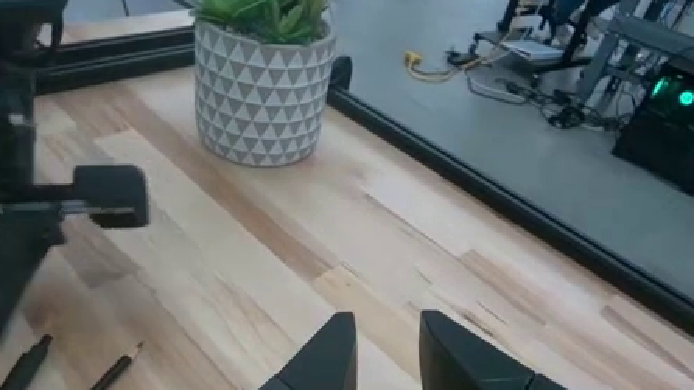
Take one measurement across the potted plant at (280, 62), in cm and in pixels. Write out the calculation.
Real size ≈ 12.4 cm
Edge pixels: (196, 64), (330, 62)
Apparent size = √((330 - 196)² + (64 - 62)²) = 134 px
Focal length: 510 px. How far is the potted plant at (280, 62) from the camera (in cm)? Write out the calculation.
Distance from the camera = focal length · real size / apparent size = 510 · 12.4 / 134 = 47.2 cm
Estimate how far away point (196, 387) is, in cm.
31.9
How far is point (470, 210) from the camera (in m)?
0.52
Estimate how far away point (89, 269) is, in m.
0.38
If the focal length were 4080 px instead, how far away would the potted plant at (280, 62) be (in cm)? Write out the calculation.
Distance from the camera = focal length · real size / apparent size = 4080 · 12.4 / 134 = 377.6 cm
